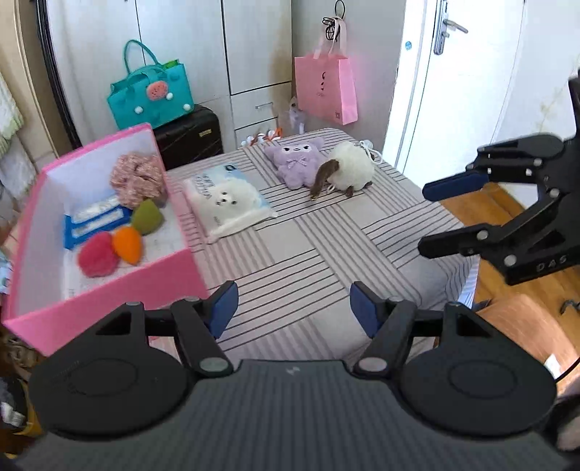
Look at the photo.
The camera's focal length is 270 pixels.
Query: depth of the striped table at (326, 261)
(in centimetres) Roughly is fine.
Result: 32 cm
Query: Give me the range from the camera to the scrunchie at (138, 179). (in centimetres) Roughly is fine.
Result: 33 cm
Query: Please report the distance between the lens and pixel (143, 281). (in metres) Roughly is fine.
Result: 0.18 m
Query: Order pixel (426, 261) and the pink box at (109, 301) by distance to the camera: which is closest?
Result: the pink box at (109, 301)
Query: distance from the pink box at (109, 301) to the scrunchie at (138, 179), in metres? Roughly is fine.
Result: 0.22 m
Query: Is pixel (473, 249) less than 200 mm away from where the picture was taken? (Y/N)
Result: Y
